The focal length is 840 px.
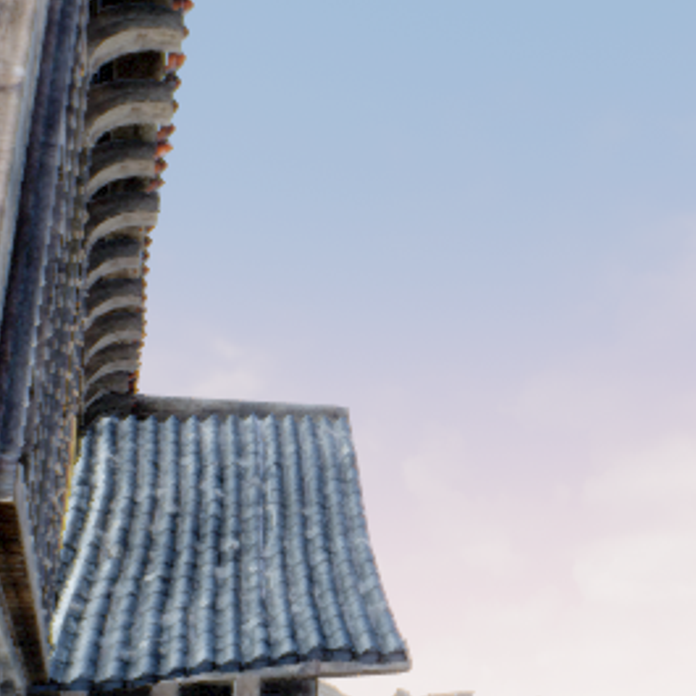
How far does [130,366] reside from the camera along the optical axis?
7.81 m

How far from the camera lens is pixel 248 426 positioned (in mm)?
8972

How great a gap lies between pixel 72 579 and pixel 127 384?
6.75 ft

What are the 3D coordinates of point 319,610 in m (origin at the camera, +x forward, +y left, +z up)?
(6.38, 0.17, -2.01)

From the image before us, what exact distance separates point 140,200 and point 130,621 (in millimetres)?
2852

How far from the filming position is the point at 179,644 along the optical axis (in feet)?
19.3

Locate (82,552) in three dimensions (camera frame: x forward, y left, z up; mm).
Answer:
(6956, 1933, -1627)

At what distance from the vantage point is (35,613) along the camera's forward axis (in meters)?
3.66

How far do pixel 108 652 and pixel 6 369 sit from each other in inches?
149

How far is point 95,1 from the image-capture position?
14.7 ft

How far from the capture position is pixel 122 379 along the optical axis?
26.8ft

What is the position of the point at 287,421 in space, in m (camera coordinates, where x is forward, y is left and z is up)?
(9.13, 0.53, -0.83)

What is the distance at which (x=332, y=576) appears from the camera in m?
6.78

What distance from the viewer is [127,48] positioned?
15.4 ft

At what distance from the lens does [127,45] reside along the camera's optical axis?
4.67 meters

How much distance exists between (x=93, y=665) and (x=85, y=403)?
285cm
